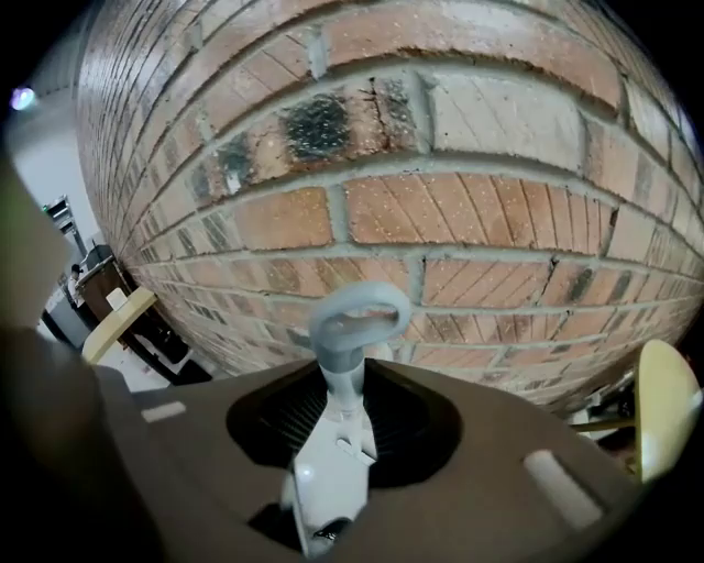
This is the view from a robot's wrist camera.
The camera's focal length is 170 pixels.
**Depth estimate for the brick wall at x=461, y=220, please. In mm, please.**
96 mm

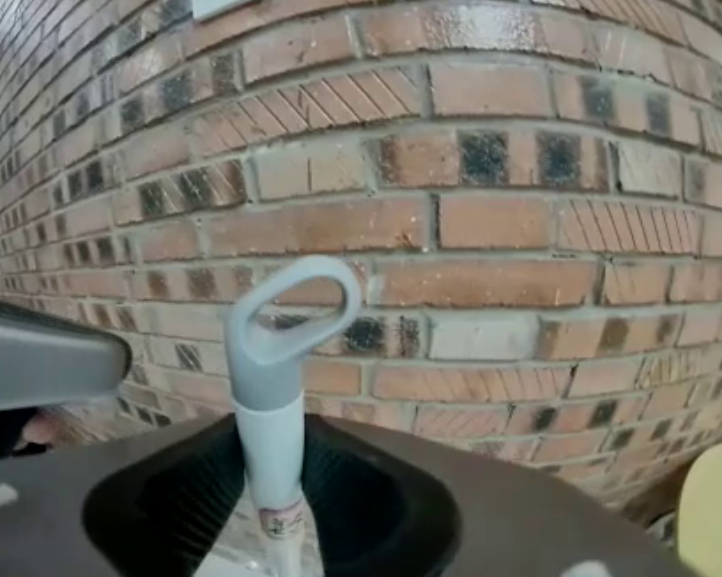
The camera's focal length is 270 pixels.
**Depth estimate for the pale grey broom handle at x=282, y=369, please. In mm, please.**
74 mm

